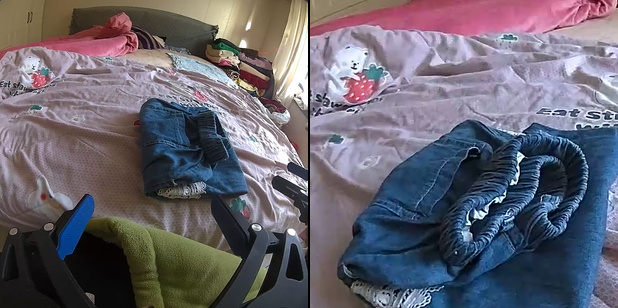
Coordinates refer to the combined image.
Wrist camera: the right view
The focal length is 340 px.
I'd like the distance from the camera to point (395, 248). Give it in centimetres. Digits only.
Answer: 22.0
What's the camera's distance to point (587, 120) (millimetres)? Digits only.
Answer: 377
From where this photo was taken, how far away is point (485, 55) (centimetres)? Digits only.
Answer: 69.1
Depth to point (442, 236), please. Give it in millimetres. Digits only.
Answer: 206
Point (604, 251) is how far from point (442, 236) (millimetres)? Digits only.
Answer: 109
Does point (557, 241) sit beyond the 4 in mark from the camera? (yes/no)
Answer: Yes
